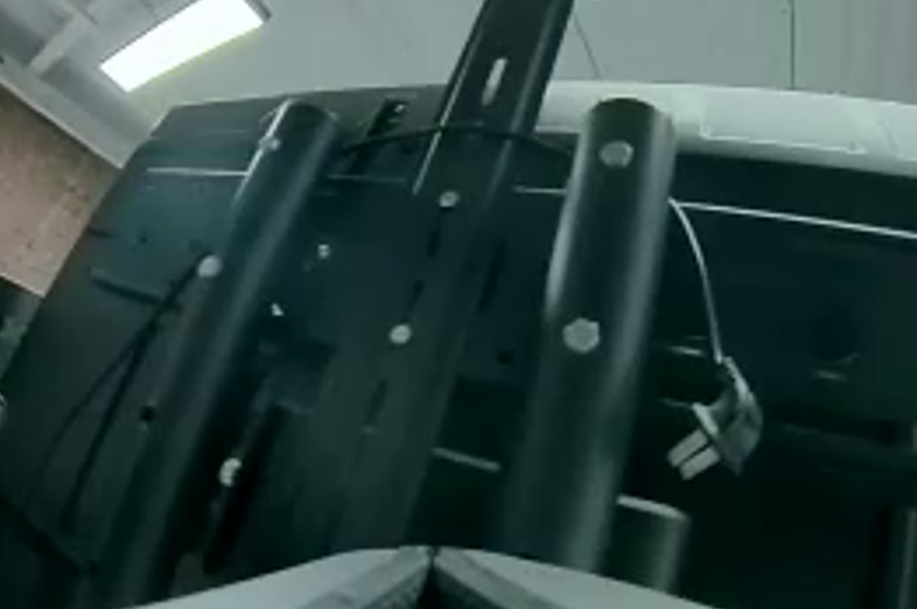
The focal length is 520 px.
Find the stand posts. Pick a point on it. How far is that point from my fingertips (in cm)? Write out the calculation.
Where the fingertips would meet: pixel (404, 544), depth ≈ 10.7 cm
Stand posts: pixel (586, 306), depth ≈ 21.2 cm
Forward = object depth - fingertip depth = 21.2 - 10.7 = 10.5 cm
Right of the fingertips ≈ 6.8 cm
Down from the fingertips ≈ -4.9 cm
Distance = sqrt(forward^2 + right^2 + down^2) = sqrt(10.5^2 + 6.8^2 + (-4.9)^2) = 13.4 cm
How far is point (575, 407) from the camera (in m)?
0.197
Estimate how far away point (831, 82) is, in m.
1.514
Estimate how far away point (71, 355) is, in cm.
51.7
